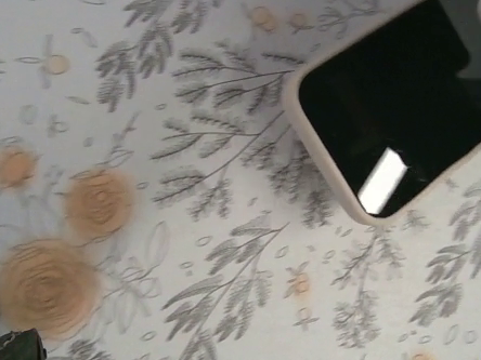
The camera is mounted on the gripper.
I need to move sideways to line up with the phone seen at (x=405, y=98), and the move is 62 millimeters right.
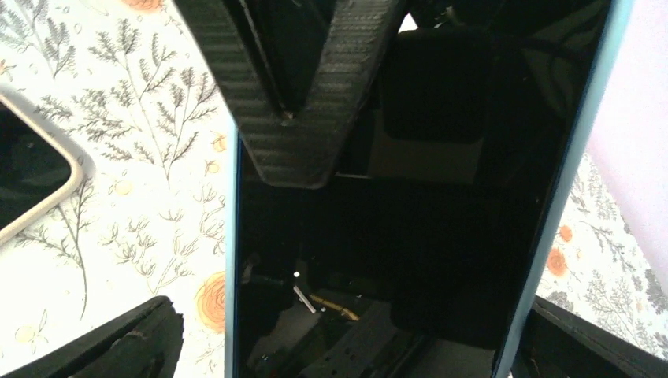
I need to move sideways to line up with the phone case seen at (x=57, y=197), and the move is 158 millimeters left.
